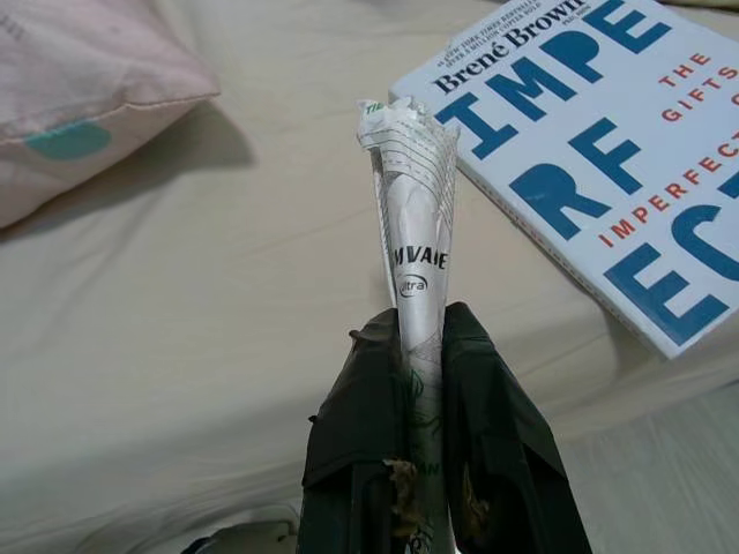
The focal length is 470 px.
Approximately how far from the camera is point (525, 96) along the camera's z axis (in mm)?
250

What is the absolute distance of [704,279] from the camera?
0.191 m

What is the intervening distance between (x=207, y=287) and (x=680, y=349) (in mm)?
210

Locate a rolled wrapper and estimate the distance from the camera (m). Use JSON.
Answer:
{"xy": [410, 219], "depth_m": 0.094}

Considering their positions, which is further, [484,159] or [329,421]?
[484,159]

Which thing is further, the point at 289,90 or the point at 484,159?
the point at 289,90

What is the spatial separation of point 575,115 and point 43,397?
29.0 centimetres

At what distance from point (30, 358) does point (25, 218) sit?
0.089 m

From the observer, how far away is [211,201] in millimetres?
259

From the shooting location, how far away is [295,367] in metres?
0.212

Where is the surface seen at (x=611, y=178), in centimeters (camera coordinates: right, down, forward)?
(11.3, -4.4, 21.9)

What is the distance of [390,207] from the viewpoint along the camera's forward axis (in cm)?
9.9

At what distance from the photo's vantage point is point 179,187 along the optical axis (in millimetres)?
266

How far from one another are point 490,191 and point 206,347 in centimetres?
15.5

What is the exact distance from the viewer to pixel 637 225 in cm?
20.7

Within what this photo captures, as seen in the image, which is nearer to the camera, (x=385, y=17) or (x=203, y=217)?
(x=203, y=217)

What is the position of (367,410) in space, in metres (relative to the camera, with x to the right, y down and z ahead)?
(0.000, 0.020, 0.068)

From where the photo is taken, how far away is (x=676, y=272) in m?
0.195
